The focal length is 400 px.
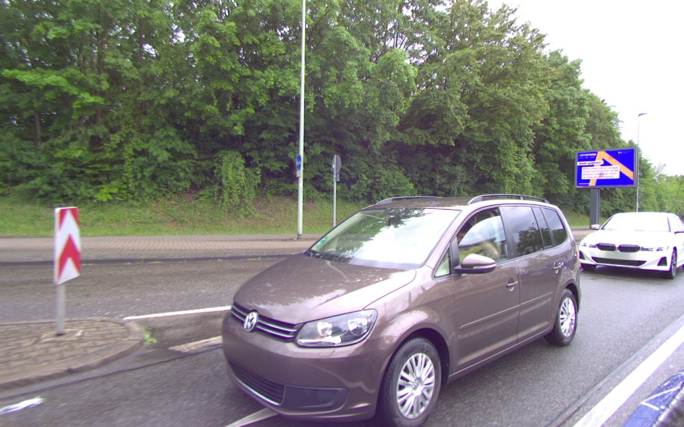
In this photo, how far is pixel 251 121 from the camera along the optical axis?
19.7 metres

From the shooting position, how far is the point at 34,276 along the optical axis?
7.83 metres

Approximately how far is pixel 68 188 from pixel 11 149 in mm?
2454

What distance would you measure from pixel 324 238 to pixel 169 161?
15719 mm

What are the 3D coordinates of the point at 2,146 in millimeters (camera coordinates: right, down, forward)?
(-13431, -2526, 15459)

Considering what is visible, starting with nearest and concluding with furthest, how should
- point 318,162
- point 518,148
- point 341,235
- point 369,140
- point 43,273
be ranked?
point 341,235, point 43,273, point 318,162, point 369,140, point 518,148

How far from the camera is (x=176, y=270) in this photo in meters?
8.77

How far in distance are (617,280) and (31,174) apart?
1974 cm

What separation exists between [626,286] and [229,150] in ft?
51.5

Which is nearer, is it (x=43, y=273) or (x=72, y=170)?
(x=43, y=273)

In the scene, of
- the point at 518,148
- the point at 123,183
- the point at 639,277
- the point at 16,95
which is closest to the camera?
the point at 639,277

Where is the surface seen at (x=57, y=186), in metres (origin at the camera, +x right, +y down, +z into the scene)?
(-11.75, -1.05, 16.19)

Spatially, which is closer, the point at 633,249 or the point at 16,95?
the point at 633,249

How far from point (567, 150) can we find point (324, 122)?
2272 cm

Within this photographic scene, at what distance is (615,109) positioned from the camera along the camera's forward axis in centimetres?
4025

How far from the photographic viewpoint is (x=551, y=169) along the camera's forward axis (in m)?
36.2

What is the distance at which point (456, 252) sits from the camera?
13.6 feet

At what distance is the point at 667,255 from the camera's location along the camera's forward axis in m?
8.84

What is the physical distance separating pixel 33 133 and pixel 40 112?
4.70ft

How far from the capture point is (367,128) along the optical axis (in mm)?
24023

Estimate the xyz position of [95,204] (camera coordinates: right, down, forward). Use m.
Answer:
(-10.52, -0.39, 16.79)

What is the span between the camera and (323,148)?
2111cm

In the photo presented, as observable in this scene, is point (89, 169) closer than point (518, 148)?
Yes
